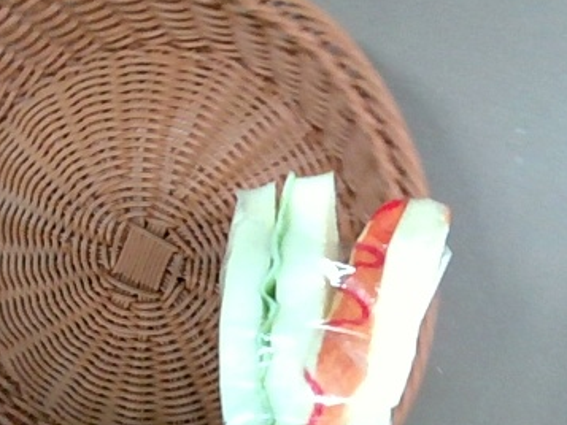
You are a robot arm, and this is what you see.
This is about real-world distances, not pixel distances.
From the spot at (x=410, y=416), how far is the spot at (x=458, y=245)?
9.4 cm
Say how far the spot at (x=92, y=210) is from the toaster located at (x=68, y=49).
Not in the image
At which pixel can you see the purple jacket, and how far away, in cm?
No purple jacket visible
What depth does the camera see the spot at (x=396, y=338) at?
13.5 cm
